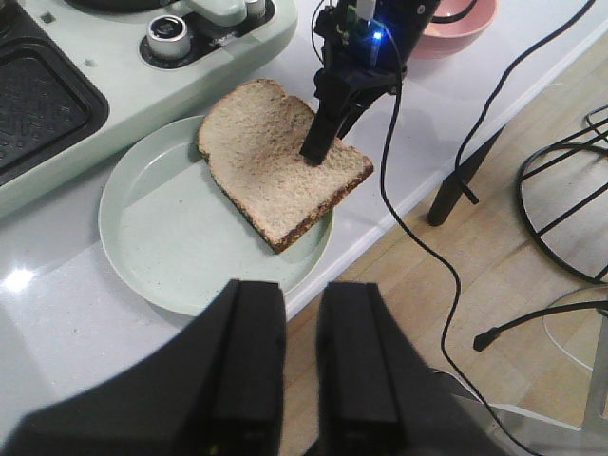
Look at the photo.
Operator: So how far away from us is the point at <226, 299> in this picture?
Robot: 0.101 m
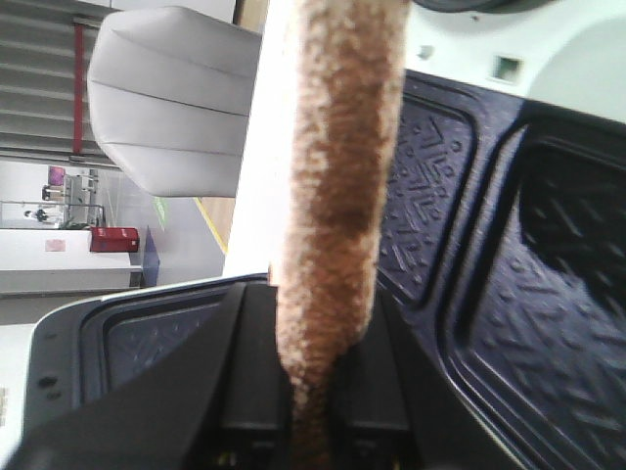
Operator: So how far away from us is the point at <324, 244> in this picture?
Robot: 0.078 m
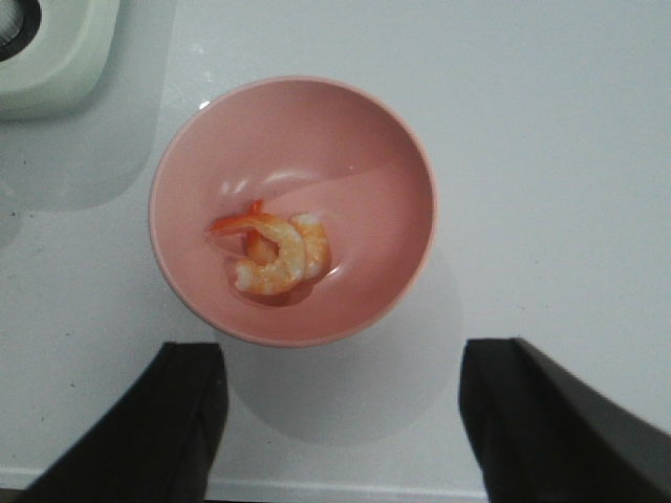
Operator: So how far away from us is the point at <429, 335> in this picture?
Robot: 0.286 m
